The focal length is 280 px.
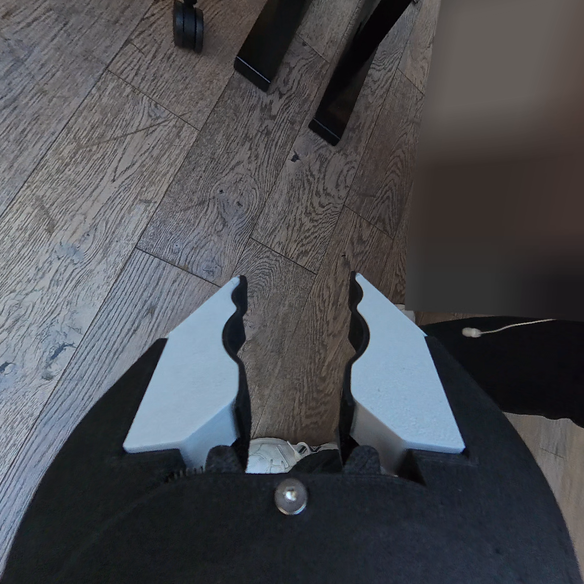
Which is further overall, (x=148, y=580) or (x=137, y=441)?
(x=137, y=441)

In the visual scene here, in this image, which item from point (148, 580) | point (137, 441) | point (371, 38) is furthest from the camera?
point (371, 38)

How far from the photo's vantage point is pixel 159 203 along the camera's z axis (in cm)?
50.8

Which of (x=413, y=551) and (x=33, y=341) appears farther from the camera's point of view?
(x=33, y=341)

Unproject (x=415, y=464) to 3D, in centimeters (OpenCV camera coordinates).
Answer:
(2.6, 3.6, 5.7)

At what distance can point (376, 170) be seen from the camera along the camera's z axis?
717 millimetres

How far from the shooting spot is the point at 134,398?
73mm

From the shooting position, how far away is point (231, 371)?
0.080 m

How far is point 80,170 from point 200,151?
0.198 metres

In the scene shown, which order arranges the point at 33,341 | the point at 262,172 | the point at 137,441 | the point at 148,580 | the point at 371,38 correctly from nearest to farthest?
the point at 148,580
the point at 137,441
the point at 33,341
the point at 262,172
the point at 371,38

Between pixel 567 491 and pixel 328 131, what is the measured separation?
1.439 metres

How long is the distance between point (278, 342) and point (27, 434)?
1.330 ft

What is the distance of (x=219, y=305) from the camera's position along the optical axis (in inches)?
4.31

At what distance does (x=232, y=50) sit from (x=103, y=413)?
73.9cm

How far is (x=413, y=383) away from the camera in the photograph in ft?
0.243

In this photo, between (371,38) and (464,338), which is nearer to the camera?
(464,338)

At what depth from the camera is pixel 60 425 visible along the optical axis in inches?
16.65

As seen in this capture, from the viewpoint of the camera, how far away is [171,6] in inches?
21.58

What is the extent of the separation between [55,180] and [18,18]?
9.80 inches

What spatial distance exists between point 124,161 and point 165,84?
0.169 meters

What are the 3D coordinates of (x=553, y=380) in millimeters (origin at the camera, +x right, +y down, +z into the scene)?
(339, 115, 348)

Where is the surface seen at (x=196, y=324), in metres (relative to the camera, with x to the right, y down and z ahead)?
(-0.034, 0.012, 0.099)

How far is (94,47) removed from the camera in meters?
0.492
